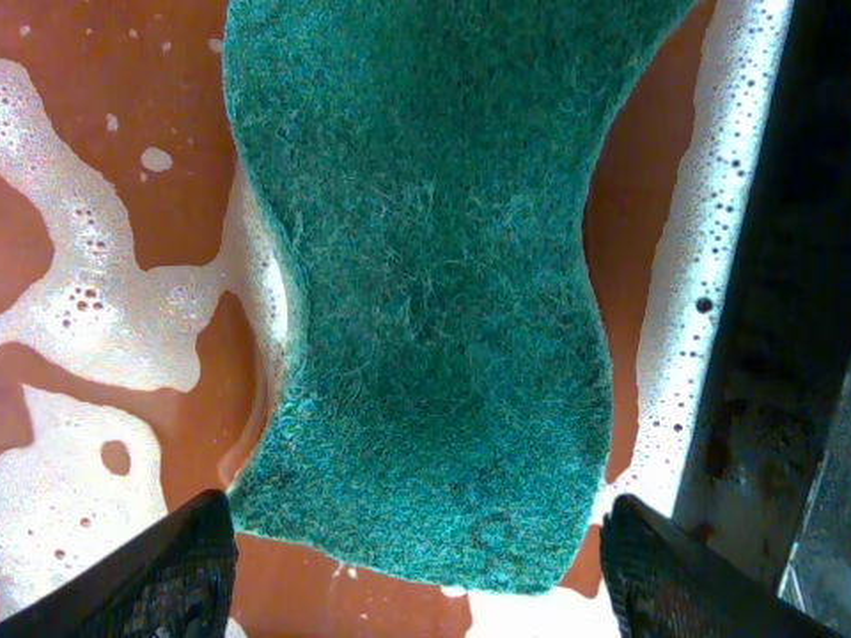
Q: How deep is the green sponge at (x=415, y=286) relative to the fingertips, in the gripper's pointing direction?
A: about 0.7 inches
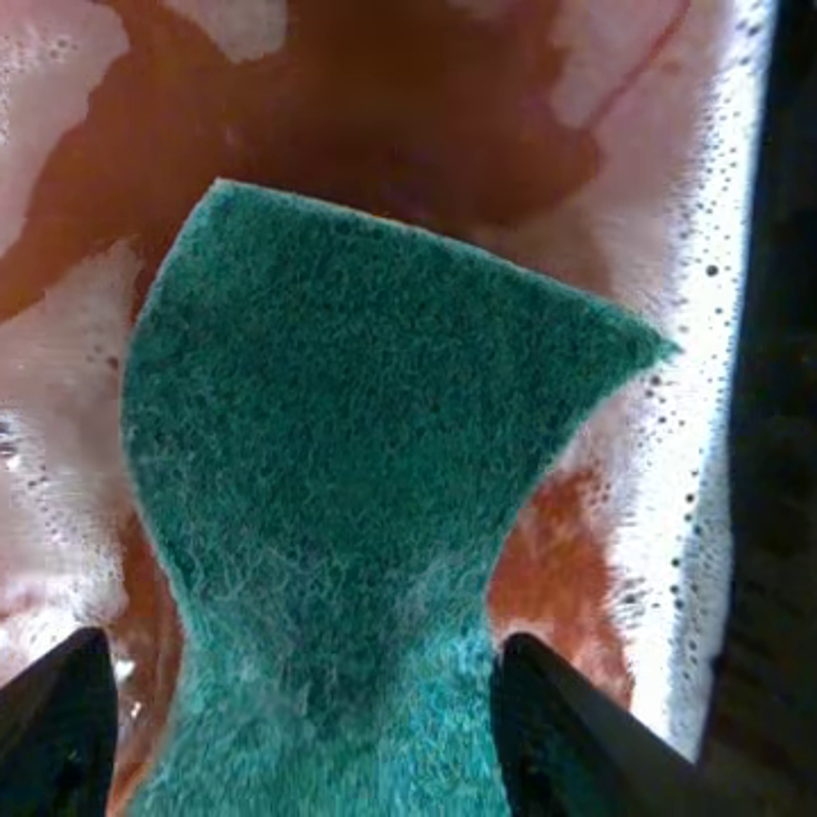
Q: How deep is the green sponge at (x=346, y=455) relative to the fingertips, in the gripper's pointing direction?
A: about 0.5 inches
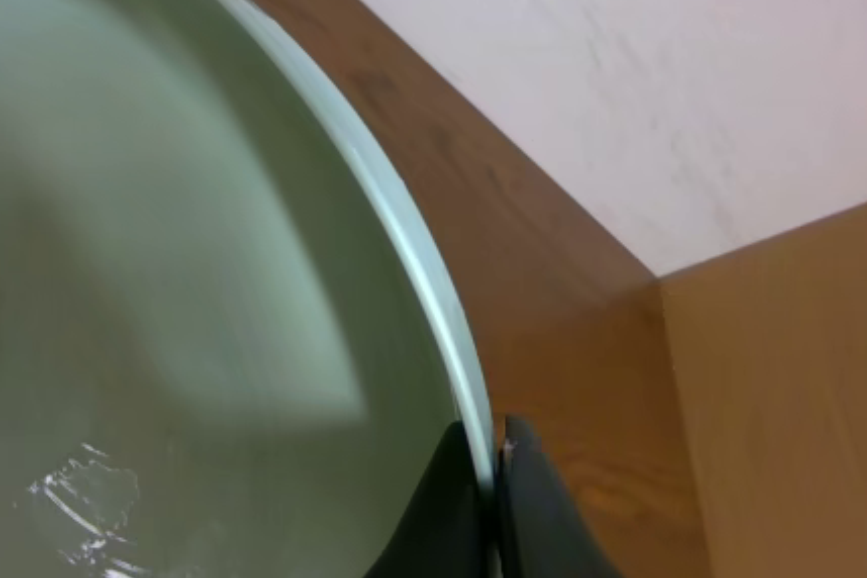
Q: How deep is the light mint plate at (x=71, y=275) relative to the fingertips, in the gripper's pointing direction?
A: about 1.6 inches
